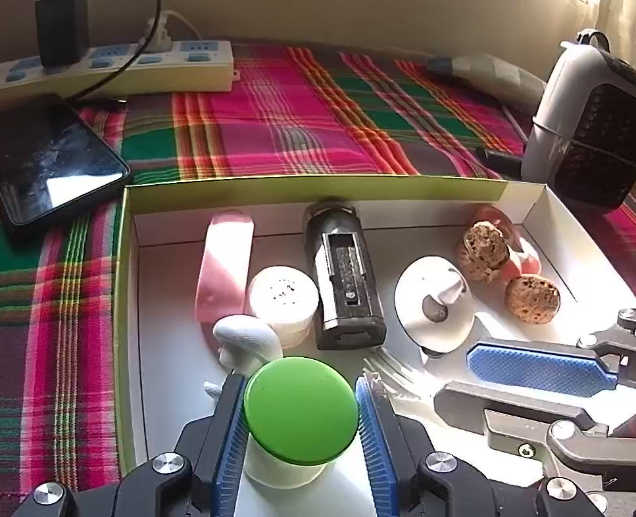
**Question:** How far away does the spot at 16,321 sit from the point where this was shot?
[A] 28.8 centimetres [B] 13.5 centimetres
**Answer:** [B] 13.5 centimetres

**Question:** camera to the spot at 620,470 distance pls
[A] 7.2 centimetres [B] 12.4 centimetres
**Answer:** [A] 7.2 centimetres

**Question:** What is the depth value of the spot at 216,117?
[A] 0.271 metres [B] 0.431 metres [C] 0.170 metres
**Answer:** [A] 0.271 metres

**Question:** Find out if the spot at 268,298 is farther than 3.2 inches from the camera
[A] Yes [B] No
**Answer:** [A] Yes

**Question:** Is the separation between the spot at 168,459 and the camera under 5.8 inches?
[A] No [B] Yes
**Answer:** [B] Yes

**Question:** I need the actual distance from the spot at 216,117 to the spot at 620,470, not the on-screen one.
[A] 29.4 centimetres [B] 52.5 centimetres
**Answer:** [A] 29.4 centimetres

